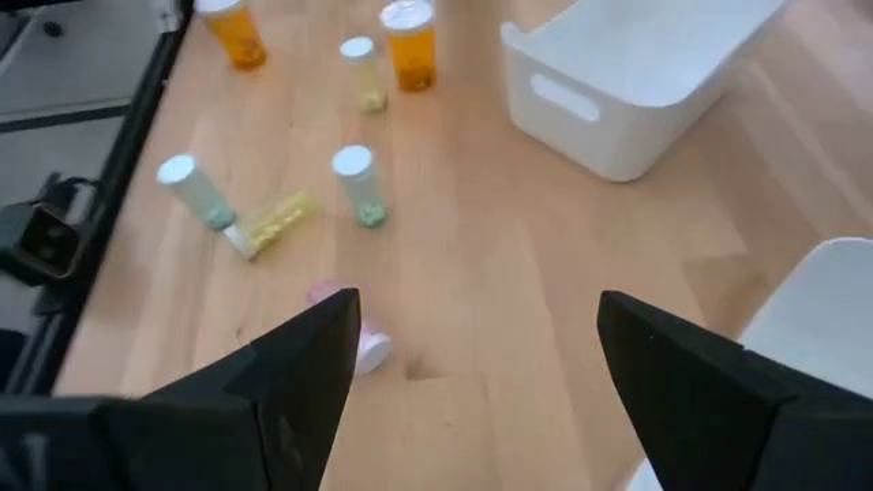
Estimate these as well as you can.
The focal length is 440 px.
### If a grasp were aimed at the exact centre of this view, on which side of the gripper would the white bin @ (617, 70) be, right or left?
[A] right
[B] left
A

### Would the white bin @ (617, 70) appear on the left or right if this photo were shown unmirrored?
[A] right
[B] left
A

